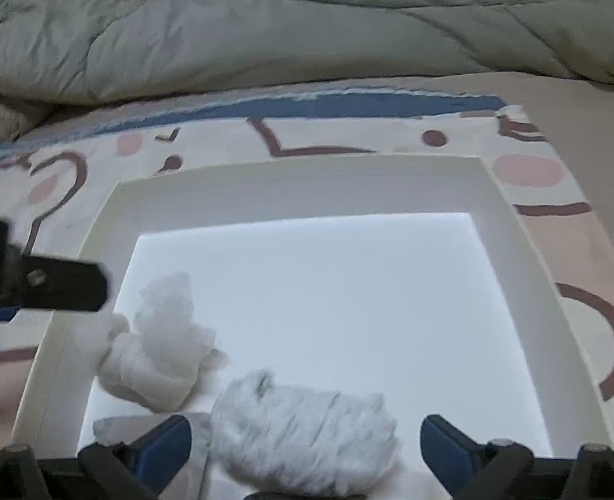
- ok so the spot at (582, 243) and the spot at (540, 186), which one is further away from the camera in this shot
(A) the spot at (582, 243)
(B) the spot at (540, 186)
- B
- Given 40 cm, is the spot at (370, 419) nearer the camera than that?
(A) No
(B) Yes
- B
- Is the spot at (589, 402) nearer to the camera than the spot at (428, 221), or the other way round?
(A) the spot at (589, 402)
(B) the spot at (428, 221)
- A
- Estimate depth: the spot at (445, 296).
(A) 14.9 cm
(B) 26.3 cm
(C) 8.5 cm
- B
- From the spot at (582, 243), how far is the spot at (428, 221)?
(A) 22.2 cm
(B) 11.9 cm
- B
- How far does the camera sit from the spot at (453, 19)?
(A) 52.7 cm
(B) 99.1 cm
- A
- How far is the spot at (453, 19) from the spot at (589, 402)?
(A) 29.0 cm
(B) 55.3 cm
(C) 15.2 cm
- B
